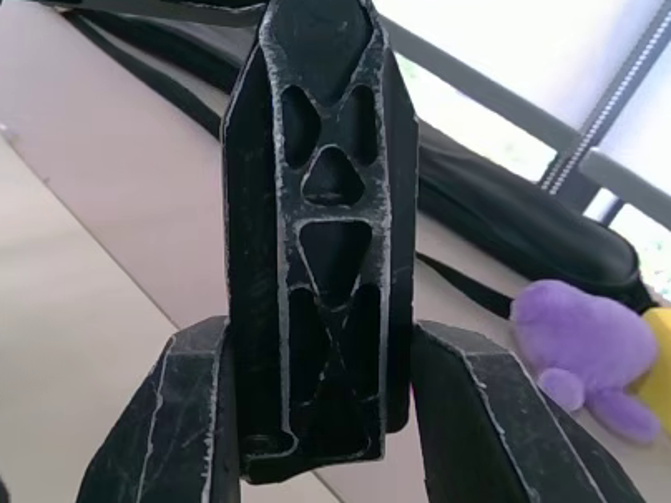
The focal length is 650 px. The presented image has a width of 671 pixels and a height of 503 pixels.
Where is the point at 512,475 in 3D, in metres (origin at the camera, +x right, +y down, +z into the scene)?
(0.017, 0.022, 0.065)

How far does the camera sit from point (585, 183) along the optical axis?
0.791 metres

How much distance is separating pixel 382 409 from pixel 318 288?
20mm

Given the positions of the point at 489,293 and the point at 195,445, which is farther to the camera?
the point at 489,293

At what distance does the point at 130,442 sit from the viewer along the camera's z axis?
0.217ft

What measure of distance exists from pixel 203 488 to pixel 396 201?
0.046 metres

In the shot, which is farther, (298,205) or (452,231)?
(452,231)

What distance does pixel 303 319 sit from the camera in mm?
89

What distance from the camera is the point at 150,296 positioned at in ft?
1.150

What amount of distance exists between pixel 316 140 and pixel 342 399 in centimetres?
3.6

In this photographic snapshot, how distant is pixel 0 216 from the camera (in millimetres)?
355

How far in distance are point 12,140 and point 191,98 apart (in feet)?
0.506

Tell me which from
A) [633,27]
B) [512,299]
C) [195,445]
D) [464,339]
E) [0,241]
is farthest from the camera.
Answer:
[633,27]

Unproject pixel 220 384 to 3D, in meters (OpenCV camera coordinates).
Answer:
(-0.013, 0.015, 0.074)

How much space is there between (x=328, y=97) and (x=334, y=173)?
0.010m

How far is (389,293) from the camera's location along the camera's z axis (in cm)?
9.1

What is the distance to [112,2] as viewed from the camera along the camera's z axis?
0.105m

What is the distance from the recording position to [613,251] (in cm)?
51.2

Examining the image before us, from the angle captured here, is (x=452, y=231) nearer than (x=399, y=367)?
No

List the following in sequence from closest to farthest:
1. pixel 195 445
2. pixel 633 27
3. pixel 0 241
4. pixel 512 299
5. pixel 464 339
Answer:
pixel 195 445 < pixel 464 339 < pixel 0 241 < pixel 512 299 < pixel 633 27

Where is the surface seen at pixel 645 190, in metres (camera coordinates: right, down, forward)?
(0.328, -0.066, 0.725)

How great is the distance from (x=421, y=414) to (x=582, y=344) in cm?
33.6

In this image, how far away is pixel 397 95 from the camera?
0.300 feet
